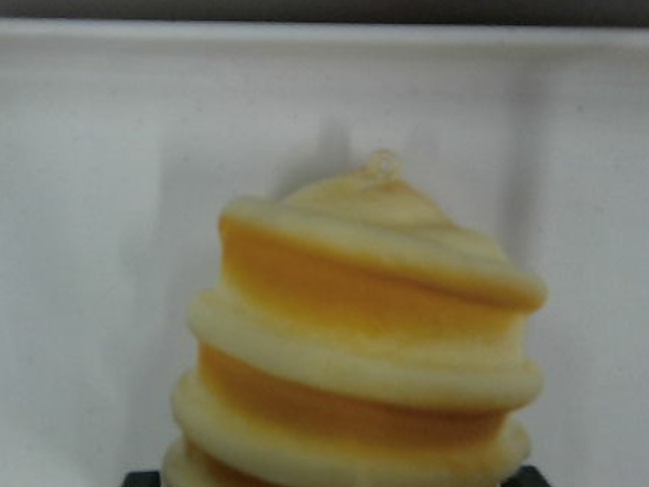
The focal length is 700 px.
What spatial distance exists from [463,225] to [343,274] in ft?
0.136

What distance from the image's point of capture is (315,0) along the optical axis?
13.6 cm

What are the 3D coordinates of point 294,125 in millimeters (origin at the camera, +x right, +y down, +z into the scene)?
(-6, -24, 140)

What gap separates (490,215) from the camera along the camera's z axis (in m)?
0.144

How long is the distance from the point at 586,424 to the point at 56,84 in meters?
0.133

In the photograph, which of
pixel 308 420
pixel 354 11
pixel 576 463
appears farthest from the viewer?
pixel 576 463

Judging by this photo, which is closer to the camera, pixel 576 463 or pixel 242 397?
pixel 242 397

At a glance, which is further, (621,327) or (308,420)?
(621,327)

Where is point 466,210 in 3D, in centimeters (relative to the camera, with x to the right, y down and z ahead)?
(2.9, -0.7, 14.4)

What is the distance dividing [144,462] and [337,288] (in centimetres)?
7.6

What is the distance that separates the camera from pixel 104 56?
0.436 ft

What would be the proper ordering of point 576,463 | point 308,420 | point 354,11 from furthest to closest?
1. point 576,463
2. point 354,11
3. point 308,420

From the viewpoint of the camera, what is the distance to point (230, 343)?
11.7 cm

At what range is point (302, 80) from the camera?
13.7 centimetres

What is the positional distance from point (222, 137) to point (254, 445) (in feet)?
0.201

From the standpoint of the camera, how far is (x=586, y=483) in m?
0.158

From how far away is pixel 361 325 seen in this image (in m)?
0.114

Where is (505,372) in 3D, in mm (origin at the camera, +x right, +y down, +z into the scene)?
(32, 23, 126)

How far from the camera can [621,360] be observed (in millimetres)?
151

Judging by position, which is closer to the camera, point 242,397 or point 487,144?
point 242,397

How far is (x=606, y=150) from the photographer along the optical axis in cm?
14.0

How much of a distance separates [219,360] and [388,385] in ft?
0.097
